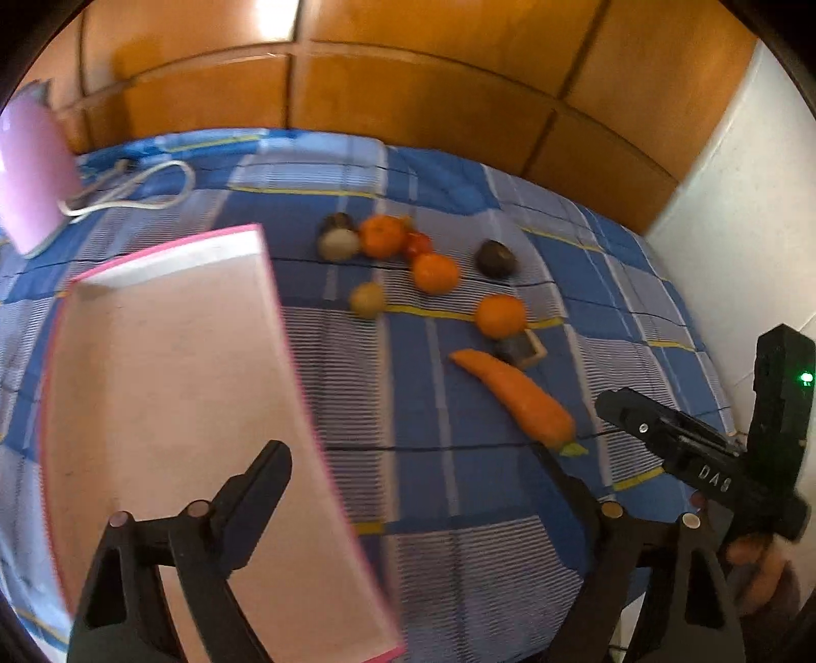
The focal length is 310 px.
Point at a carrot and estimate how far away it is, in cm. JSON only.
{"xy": [539, 415], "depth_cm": 18.9}
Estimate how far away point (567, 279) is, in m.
0.320
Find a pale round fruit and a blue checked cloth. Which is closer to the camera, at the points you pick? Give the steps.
Pale round fruit: at (366, 300), depth ≈ 21.5 cm
Blue checked cloth: at (423, 452), depth ≈ 18.1 cm
Depths: 18.1 < 21.5
Closer to the camera: blue checked cloth
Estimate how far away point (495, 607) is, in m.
0.135
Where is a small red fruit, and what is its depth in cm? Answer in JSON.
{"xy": [417, 243], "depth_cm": 25.3}
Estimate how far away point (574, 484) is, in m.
0.077
